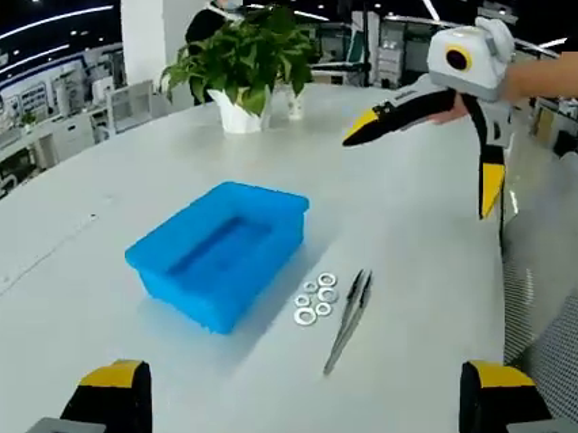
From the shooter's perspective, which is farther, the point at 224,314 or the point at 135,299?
the point at 135,299

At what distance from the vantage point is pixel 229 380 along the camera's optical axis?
0.188 meters

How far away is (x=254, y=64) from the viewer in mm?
578

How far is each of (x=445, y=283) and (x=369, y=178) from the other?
0.256 m

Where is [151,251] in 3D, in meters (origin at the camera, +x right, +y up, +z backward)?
(-0.141, -0.034, -0.268)

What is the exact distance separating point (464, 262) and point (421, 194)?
0.169m

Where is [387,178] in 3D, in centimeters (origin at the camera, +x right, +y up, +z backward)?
(17.5, 7.0, -48.8)

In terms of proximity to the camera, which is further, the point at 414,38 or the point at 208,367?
the point at 414,38

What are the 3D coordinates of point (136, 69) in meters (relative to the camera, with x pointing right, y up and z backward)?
(-1.813, 1.756, -2.724)

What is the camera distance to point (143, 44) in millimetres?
2463

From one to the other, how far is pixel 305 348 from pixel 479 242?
0.288m

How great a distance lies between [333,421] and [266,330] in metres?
0.096

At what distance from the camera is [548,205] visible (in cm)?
26.4

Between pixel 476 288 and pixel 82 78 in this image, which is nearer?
pixel 476 288

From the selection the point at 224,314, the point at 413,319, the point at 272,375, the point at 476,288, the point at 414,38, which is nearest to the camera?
the point at 272,375

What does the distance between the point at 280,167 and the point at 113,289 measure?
348 mm

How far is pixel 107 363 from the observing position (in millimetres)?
186

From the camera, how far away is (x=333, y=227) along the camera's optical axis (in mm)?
358

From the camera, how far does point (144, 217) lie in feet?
1.227

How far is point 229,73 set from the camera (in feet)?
1.899

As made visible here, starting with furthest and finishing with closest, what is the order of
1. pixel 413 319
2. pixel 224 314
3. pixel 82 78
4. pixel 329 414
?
pixel 82 78 > pixel 413 319 > pixel 224 314 > pixel 329 414

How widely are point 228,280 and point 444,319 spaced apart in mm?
202

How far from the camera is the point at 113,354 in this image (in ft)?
0.639
